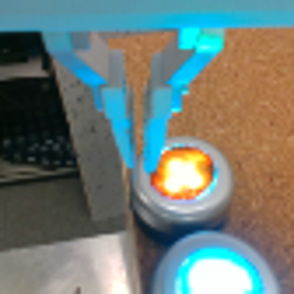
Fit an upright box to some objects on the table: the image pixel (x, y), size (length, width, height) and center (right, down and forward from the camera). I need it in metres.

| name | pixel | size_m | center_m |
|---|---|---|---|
| round silver push light | [190, 187] | [0.065, 0.059, 0.042] | [0.025, 0.031, 0.247] |

